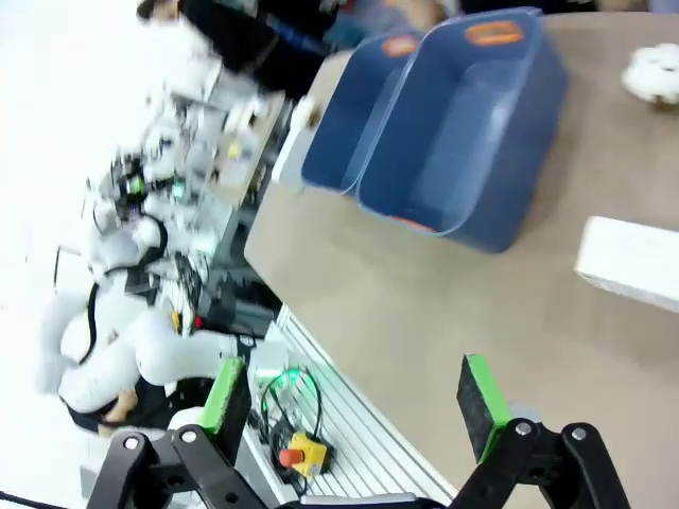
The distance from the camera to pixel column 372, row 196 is 0.498 meters.
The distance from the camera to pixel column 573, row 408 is 0.283 meters.
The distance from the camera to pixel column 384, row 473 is 0.624 meters.
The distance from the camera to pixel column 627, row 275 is 0.222 meters.
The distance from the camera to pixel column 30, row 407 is 2.349 meters.
